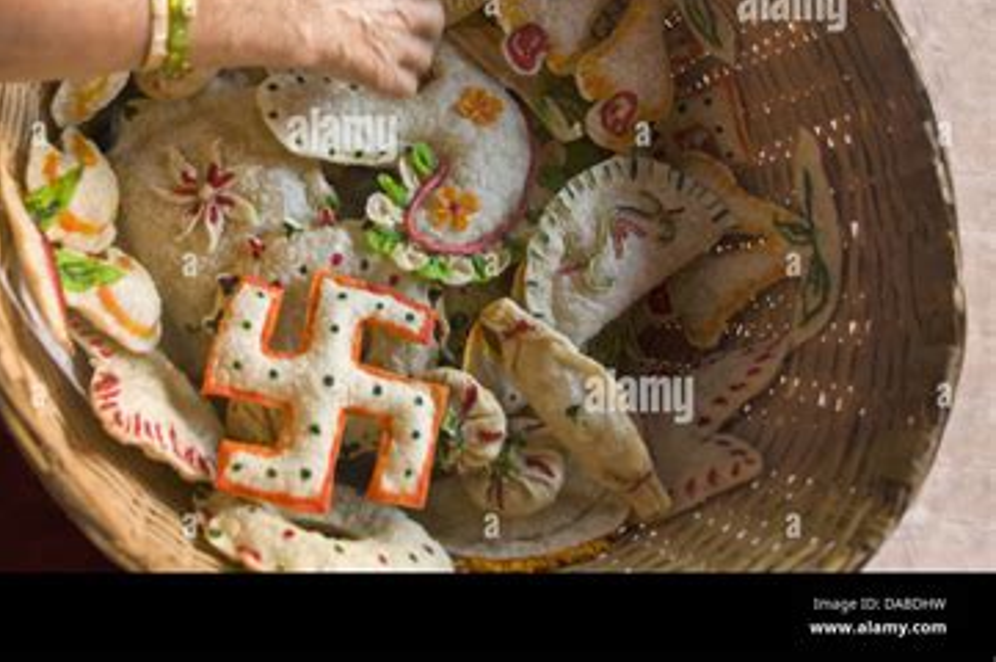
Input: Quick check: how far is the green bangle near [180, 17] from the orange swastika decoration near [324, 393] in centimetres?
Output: 22
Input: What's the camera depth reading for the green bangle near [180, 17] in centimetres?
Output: 109
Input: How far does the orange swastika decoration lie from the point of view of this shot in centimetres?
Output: 116
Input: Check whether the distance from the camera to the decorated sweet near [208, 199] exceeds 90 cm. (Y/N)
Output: Y
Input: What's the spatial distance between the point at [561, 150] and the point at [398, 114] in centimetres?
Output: 11
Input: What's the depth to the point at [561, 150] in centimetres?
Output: 129
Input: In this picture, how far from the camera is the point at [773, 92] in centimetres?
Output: 127
